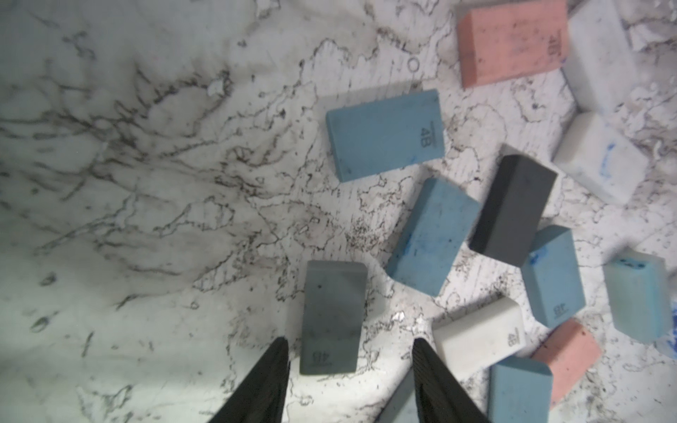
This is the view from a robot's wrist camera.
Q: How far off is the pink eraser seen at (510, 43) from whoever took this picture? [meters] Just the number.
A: 0.091
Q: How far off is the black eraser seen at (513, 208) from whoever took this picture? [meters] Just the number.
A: 0.102
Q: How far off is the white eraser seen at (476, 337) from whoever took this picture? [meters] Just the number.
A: 0.110
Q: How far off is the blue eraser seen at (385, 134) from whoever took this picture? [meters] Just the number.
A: 0.086
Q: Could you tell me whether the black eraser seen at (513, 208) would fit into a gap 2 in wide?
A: Yep
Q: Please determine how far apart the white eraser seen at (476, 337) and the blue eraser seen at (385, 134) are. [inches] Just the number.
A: 3.8
